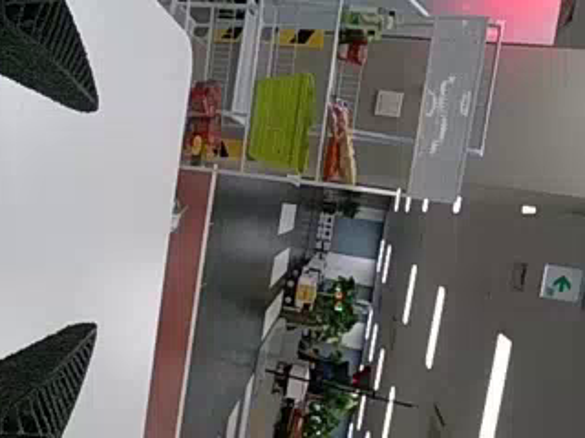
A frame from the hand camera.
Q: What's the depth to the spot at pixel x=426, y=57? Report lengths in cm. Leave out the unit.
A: 200.8
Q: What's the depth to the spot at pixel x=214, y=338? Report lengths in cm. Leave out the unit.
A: 374.4
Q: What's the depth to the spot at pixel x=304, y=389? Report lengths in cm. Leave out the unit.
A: 734.6
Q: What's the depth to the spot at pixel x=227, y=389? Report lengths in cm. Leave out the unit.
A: 453.4
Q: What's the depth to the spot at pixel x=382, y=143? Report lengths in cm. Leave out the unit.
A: 200.5
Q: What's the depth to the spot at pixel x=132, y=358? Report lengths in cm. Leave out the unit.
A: 47.3
